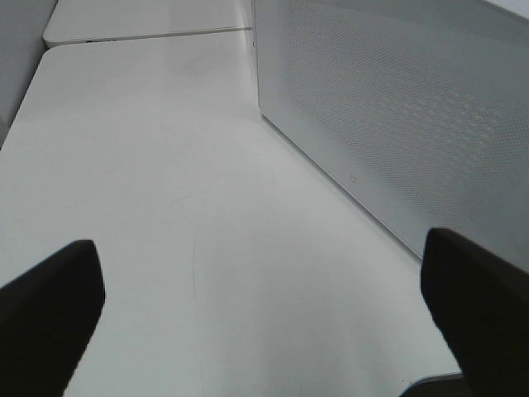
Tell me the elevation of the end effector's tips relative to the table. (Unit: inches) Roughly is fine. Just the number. 10
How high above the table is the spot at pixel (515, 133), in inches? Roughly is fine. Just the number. 7
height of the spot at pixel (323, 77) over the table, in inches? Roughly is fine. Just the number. 5
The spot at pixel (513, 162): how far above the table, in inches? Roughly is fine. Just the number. 6
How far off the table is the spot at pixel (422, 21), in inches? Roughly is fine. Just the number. 8
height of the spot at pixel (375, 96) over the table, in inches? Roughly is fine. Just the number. 6
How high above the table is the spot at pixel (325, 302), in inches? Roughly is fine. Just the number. 0
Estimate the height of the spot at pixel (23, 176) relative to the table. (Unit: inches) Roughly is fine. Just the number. 0
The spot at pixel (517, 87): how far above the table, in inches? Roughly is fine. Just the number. 8
